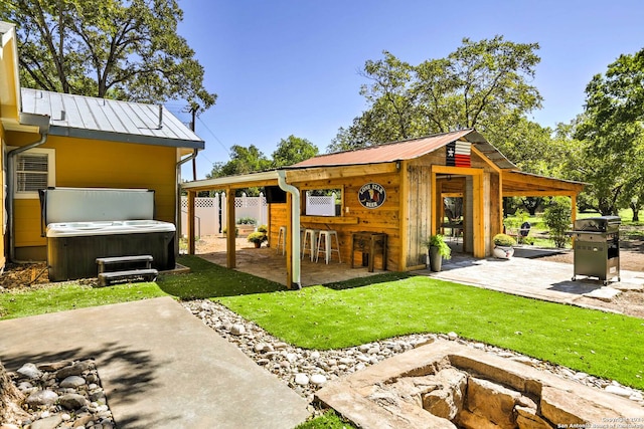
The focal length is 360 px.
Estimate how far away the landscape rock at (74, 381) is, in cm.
265.2
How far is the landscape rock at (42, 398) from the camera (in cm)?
238.7
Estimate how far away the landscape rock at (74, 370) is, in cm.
280.5
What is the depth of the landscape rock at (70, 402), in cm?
236.3
